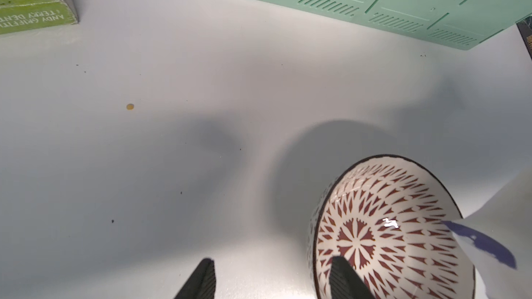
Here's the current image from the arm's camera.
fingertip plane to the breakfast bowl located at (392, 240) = 6.9cm
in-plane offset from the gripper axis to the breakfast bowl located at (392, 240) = Right 9.3cm / down 7.4cm
